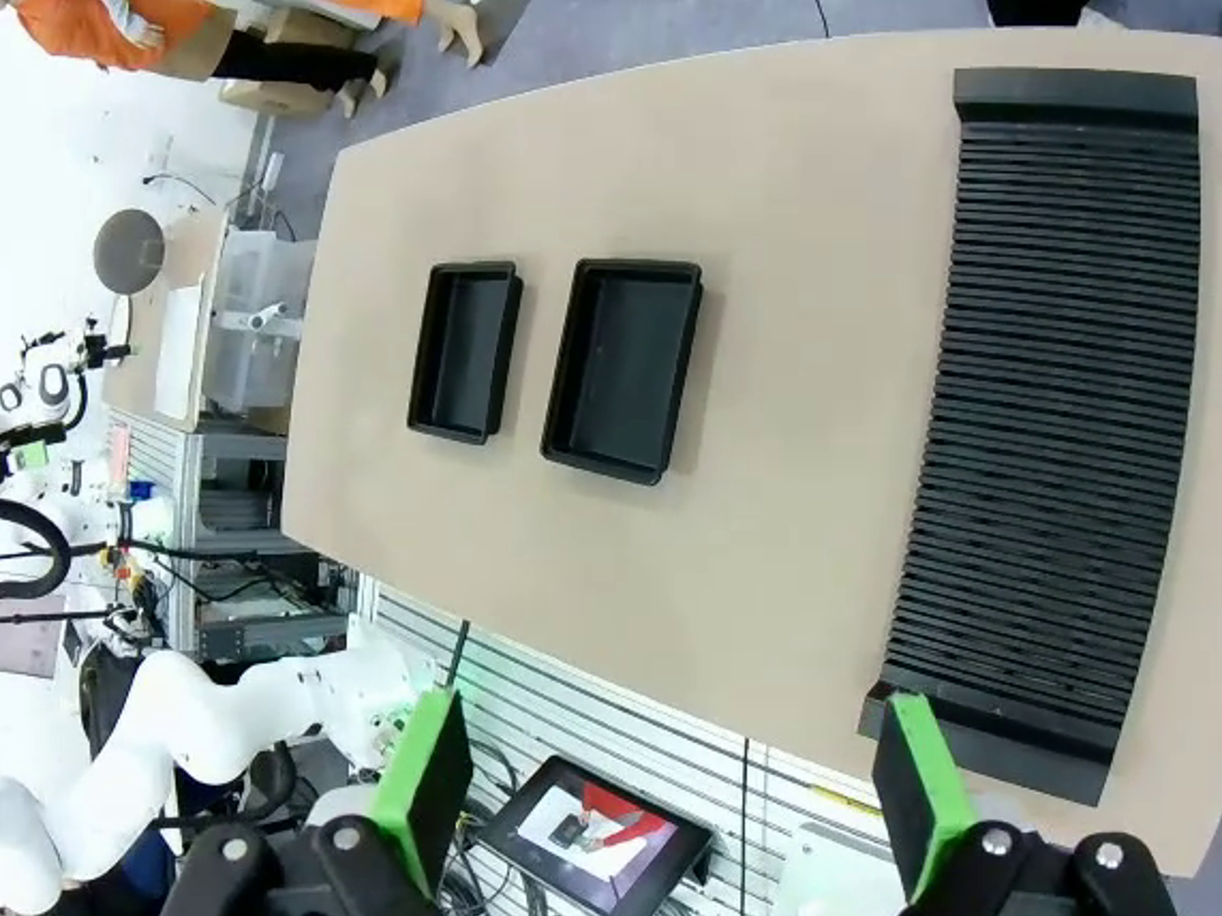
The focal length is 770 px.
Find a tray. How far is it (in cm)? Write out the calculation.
Position in the image: (630, 309)
Opposite edges: (601, 474), (642, 261)
Apparent span = sqrt((642 - 601)^2 + (474 - 261)^2) = 217 px
Real span: about 19.2 cm
Distance from the camera = focal length * real span / apparent span = 770 * 19.2 / 217 = 68.1 cm
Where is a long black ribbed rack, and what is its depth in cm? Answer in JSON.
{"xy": [1034, 559], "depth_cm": 46.3}
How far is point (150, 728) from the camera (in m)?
0.801
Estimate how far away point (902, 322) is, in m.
0.539
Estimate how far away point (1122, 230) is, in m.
0.420
